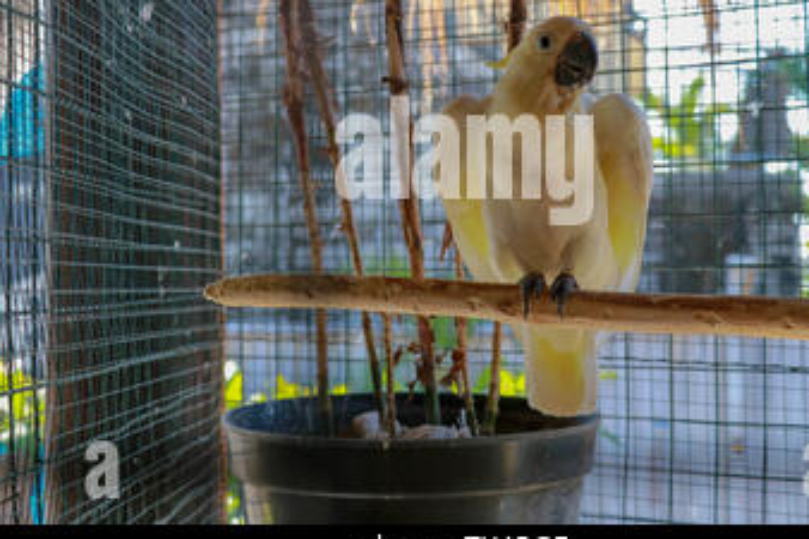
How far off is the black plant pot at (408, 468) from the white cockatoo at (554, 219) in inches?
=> 9.8 inches
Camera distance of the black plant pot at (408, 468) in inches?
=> 38.9 inches
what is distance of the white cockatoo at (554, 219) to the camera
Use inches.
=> 39.8 inches
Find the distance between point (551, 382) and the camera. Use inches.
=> 42.0 inches
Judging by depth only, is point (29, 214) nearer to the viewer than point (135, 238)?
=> yes
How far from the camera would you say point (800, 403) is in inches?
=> 46.0 inches
